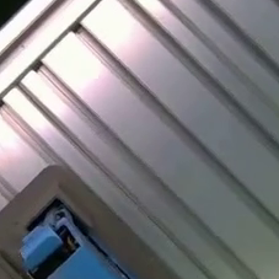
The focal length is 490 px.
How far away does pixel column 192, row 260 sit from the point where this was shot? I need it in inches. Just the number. 14.1
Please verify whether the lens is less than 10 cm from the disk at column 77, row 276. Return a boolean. false
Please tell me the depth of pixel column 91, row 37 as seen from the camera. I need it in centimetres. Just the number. 35.6
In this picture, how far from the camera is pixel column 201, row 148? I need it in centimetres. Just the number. 36.2
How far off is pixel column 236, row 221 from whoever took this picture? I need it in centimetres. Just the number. 36.3
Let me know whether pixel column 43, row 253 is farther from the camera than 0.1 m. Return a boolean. true
